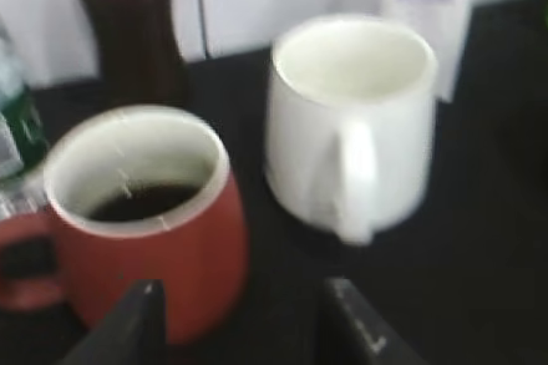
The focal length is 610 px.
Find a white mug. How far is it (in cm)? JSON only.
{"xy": [351, 113], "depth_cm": 27.8}
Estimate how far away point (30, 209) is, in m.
0.356
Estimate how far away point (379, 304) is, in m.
0.292
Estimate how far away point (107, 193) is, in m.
0.296
